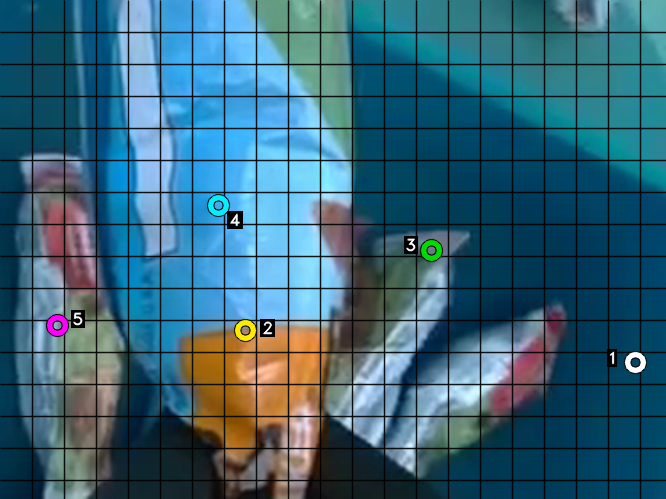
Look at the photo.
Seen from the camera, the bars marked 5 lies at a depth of 254 millimeters.
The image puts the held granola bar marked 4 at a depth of 86 millimeters.
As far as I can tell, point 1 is 323 millimeters from the camera.
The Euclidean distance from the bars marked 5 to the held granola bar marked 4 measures 186 millimeters.
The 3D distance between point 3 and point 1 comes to 87 millimeters.
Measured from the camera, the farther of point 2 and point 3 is point 3.
